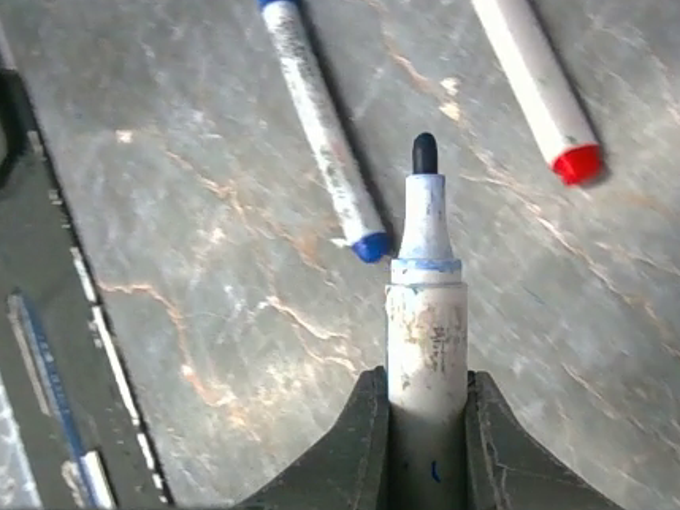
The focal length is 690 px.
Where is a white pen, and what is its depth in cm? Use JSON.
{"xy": [568, 143], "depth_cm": 17.0}
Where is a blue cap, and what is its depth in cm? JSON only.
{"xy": [371, 249], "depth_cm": 21.3}
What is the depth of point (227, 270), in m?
0.27
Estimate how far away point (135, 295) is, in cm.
30.9
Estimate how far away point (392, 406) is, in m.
0.12
